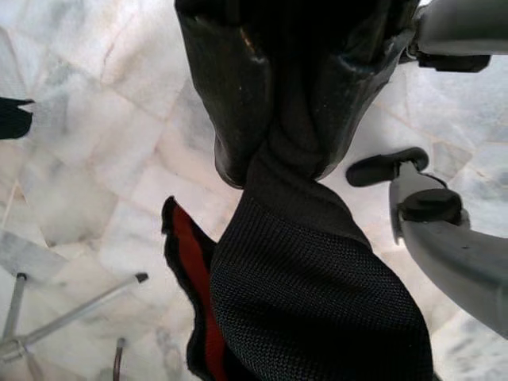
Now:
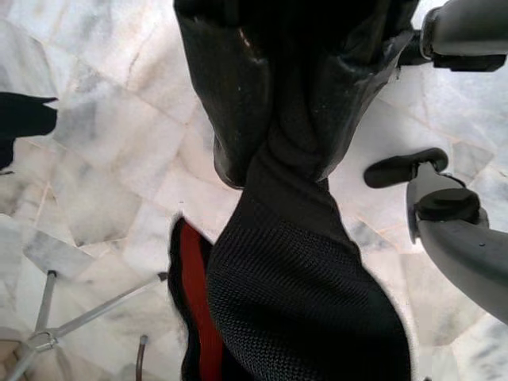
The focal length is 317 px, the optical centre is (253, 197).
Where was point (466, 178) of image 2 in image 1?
[445, 178]
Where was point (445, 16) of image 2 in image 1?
[432, 14]
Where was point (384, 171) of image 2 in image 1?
[366, 169]
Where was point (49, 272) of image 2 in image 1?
[18, 275]
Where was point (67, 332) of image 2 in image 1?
[38, 338]
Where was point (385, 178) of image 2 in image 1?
[367, 177]
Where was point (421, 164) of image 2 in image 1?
[402, 164]
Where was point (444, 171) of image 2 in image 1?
[424, 171]
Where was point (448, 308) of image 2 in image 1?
[426, 304]
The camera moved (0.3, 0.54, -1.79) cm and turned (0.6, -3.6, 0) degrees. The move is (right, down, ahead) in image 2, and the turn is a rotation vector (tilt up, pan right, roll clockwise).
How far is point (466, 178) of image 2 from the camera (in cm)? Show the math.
In image 1: (445, 178)
Lens distortion: small
With the camera's turn undone = (445, 178) rotated by (-0.6, 3.6, 0) degrees = (473, 181)
Parallax in x = 473 - 466 = 7 px, too small to triangulate
Estimated depth ~ 72.1 cm
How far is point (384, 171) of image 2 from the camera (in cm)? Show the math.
In image 1: (366, 169)
Lens distortion: small
With the camera's turn undone = (366, 169) rotated by (-0.6, 3.6, 0) degrees = (389, 172)
Parallax in x = 389 - 384 = 5 px, too small to triangulate
Estimated depth ~ 72.5 cm
